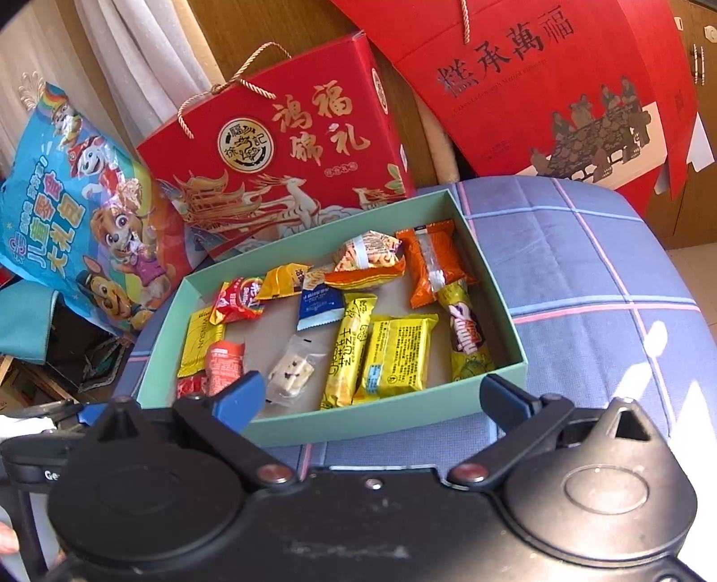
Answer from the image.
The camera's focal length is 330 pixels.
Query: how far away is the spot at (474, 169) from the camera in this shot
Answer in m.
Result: 0.460 m
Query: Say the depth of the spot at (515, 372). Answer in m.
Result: 0.201 m
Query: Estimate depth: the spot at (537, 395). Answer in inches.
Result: 9.2 in
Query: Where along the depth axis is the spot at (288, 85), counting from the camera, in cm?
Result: 28.6 cm
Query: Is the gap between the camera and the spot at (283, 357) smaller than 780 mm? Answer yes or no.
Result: Yes
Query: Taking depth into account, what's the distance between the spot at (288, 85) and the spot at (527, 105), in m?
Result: 0.321 m
